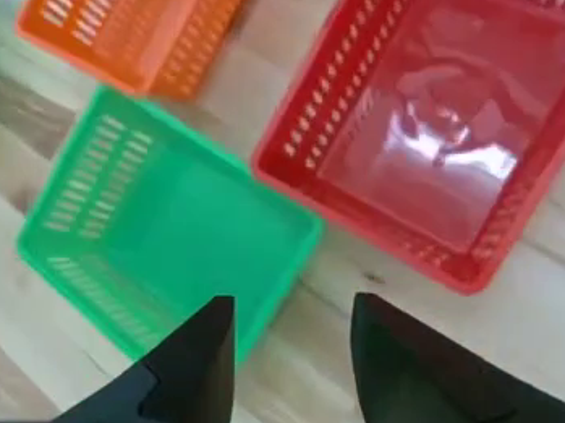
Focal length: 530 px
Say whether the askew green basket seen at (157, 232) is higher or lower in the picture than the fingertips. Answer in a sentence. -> In the picture, the askew green basket seen at (157, 232) appears higher than the fingertips.
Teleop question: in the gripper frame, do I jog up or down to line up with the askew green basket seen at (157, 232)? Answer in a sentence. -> For pointing at the askew green basket seen at (157, 232), the required vertical shift in the gripper frame is down.
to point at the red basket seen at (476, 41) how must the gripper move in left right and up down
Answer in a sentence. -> Shift 11.5 centimetres to the right and 5.1 centimetres up.
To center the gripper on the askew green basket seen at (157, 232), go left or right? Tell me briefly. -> Should be left.
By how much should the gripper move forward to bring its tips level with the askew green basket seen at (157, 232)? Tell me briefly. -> About 22.4 centimetres.
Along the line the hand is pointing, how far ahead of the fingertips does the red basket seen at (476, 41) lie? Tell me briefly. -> 19.9 centimetres more.
